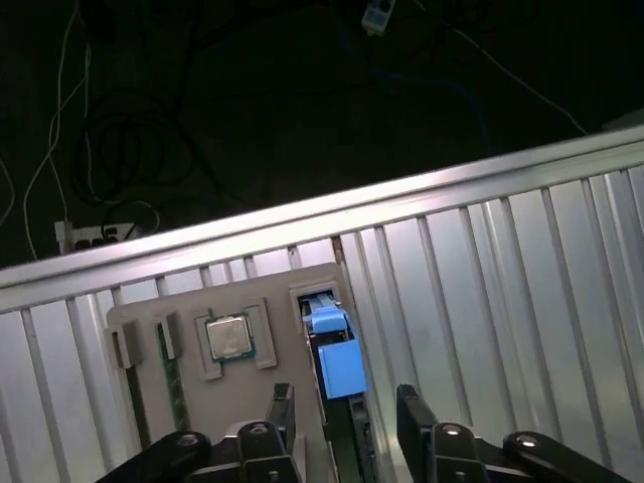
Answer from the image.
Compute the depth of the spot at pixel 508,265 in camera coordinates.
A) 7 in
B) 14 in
B
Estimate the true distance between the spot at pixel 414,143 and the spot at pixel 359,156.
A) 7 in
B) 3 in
A
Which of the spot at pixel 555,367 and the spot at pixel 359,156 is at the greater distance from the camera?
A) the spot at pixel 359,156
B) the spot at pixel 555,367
A
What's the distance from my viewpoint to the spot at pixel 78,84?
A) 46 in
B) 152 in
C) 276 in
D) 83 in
A
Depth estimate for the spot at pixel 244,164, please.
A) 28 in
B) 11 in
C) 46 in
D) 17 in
C
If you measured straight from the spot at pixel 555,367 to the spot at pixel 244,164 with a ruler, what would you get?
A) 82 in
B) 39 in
B
